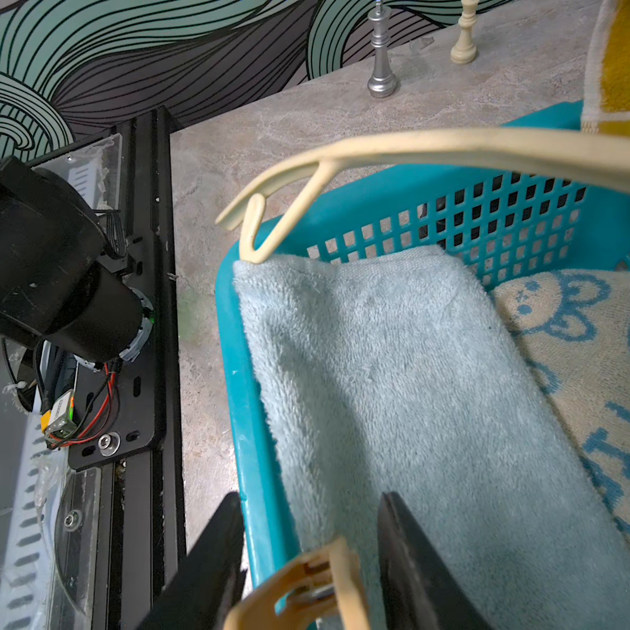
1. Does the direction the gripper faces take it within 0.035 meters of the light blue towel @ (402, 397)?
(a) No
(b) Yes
(a) No
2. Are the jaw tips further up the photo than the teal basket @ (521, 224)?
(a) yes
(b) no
(b) no
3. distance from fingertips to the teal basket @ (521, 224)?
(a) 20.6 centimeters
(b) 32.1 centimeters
(a) 20.6 centimeters
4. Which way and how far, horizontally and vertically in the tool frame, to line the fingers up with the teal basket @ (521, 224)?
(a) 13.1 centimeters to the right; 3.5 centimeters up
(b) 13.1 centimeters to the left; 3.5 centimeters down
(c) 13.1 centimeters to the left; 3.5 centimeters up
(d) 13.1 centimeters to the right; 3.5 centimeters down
(a) 13.1 centimeters to the right; 3.5 centimeters up
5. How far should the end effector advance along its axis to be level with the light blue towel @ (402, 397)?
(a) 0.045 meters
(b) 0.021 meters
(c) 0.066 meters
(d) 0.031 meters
(c) 0.066 meters
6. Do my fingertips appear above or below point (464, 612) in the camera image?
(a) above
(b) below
(a) above
